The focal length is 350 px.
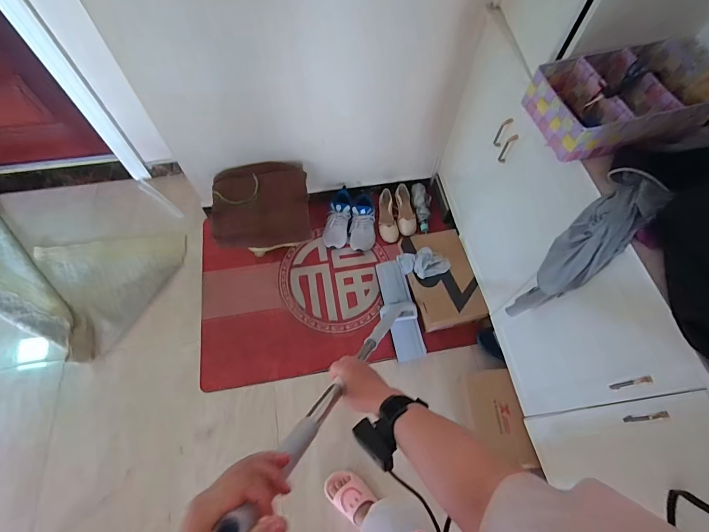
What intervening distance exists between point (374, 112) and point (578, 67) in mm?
847

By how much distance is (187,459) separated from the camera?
1232mm

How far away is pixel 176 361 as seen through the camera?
1386 mm

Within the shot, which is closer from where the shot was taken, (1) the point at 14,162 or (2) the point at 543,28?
(2) the point at 543,28

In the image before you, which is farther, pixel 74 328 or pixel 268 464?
pixel 74 328

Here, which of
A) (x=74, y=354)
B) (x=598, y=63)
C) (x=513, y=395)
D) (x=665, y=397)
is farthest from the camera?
(x=74, y=354)

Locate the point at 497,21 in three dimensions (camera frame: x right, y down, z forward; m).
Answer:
(0.432, -0.738, 1.057)

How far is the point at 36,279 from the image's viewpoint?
1.557m

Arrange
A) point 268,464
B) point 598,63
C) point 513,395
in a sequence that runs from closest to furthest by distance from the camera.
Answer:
point 268,464, point 598,63, point 513,395

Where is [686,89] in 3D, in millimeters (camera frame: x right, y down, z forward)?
(728, -388, 770)

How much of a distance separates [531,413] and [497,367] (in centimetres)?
22.7

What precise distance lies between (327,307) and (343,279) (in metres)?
0.153

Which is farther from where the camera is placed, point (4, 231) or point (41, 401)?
point (4, 231)

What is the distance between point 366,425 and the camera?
1.689ft

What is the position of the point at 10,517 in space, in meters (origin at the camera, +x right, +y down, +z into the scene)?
(-1.152, 0.842, 1.178)

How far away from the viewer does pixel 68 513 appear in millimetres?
1157

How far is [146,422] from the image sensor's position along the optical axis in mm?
1270

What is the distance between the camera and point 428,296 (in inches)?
56.04

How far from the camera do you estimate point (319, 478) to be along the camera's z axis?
3.978 feet

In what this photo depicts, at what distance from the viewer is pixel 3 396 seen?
131.5 centimetres

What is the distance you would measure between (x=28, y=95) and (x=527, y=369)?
234.3 cm

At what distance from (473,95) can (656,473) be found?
3.744 feet

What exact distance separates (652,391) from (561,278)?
0.271 meters
